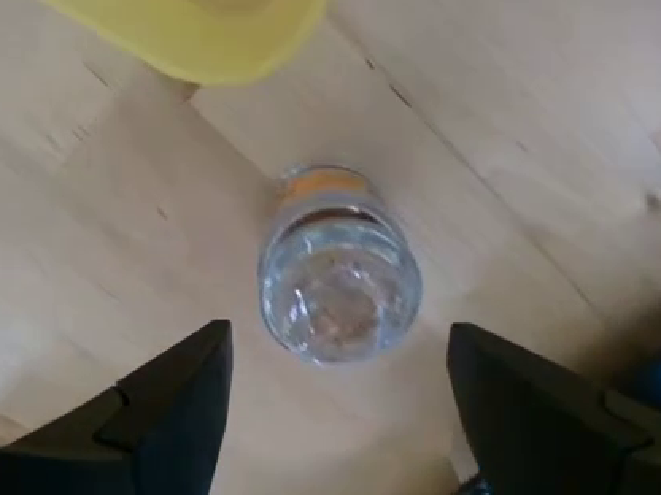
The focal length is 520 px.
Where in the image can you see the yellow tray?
[208,21]

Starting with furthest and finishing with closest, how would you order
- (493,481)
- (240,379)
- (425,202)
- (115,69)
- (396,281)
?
1. (240,379)
2. (425,202)
3. (115,69)
4. (396,281)
5. (493,481)

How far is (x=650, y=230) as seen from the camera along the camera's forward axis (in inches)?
7.17

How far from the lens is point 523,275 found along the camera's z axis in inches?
7.29

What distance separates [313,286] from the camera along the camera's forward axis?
4.58 inches

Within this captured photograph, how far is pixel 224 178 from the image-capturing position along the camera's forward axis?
161mm

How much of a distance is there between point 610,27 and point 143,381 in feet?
0.516

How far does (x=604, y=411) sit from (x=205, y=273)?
131mm

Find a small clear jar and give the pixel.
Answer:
(339,286)

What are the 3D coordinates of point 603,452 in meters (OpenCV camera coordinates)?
(0.032, 0.025, 0.063)

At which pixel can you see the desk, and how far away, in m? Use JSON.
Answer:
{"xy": [30, 260], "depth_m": 0.167}

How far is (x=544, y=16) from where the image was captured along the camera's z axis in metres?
0.151

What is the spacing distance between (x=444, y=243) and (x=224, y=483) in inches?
5.40

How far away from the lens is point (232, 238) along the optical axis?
170 millimetres

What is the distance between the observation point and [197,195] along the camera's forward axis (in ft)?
0.534

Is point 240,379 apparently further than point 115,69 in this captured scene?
Yes

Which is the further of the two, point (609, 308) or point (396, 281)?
point (609, 308)

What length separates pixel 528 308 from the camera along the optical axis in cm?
19.1

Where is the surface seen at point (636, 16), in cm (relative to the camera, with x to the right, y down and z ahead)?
(8.7, -6.6, 15.3)

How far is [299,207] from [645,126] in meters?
0.114
